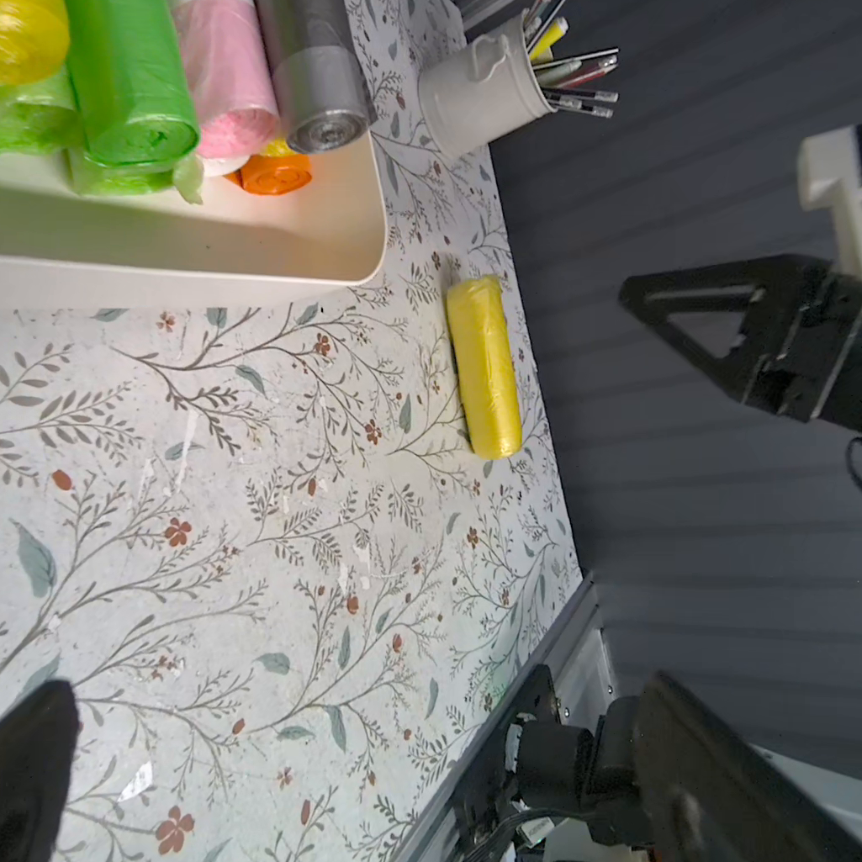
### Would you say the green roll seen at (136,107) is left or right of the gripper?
left

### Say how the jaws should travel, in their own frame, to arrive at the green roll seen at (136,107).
left 7.9 cm, up 7.9 cm and forward 16.8 cm

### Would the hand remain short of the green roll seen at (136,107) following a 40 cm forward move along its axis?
no

